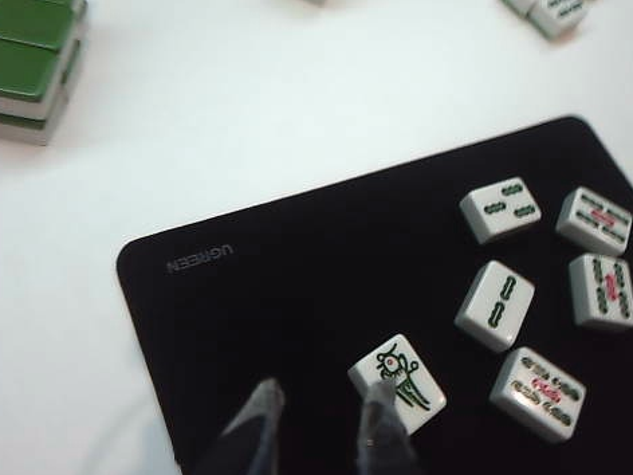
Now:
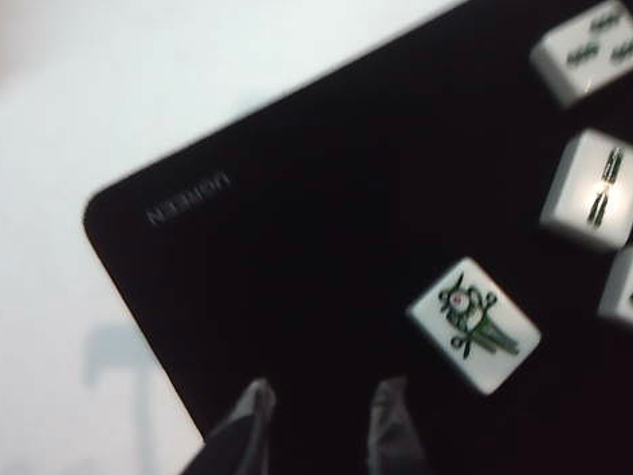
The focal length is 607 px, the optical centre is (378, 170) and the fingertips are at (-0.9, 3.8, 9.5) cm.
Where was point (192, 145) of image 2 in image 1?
[213, 218]
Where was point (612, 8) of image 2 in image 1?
[516, 183]
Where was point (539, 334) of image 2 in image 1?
[445, 399]
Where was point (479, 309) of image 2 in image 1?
[404, 371]
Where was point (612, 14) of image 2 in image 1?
[516, 186]
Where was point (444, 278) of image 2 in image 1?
[382, 344]
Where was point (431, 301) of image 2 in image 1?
[370, 359]
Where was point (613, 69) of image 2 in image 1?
[514, 220]
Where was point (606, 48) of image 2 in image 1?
[510, 206]
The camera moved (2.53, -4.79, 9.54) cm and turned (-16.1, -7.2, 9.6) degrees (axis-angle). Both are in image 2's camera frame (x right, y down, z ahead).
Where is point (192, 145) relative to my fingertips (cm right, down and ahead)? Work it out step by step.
In image 1: (213, 218)
Lens distortion: small
Without the rotation = (213, 218) rotated by (16.1, 7.2, -9.6) degrees = (287, 68)
Parallax in x = 287 - 192 = 95 px
Pixels from centre = 287 - 378 = -91 px
Depth = (focal length * move right - pixels from centre * move ahead) / parallax = (607 * 2.53 - (-91) * 9.54) / 95 = (1535.71 - (-868.14)) / 95 = 2403.85 / 95 = 25.3 cm
Right of the camera = (x - centre x) * depth / focal length = (192 - 378) * 25.3 / 607 = -7.8 cm
Down from the camera = (y - centre y) * depth / focal length = (145 - 170) * 25.3 / 607 = -1.0 cm
From the fingertips = (right, down, depth) - fingertips = (-7.8, -1.0, 25.3) - (-0.9, 3.8, 9.5) = (-6.9, -4.8, 15.8) cm
Between the fingers? no
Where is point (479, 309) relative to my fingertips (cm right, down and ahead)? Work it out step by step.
In image 1: (404, 371)
Lens distortion: small
Without the rotation = (404, 371) rotated by (16.1, 7.2, -9.6) degrees = (496, 183)
Parallax in y = 183 - 309 = -126 px
Pixels from centre = 183 - 170 = 13 px
Depth = (focal length * move down - pixels from centre * move ahead) / parallax = (607 * (-4.79) - 13 * 9.54) / (-126) = (-2907.53 - 124.02) / (-126) = -3031.55 / (-126) = 24.1 cm
Right of the camera = (x - centre x) * depth / focal length = (479 - 378) * 24.1 / 607 = 4.0 cm
Down from the camera = (y - centre y) * depth / focal length = (309 - 170) * 24.1 / 607 = 5.5 cm
From the fingertips = (right, down, depth) - fingertips = (4.0, 5.5, 24.1) - (-0.9, 3.8, 9.5) = (4.9, 1.7, 14.6) cm
Between the fingers? no
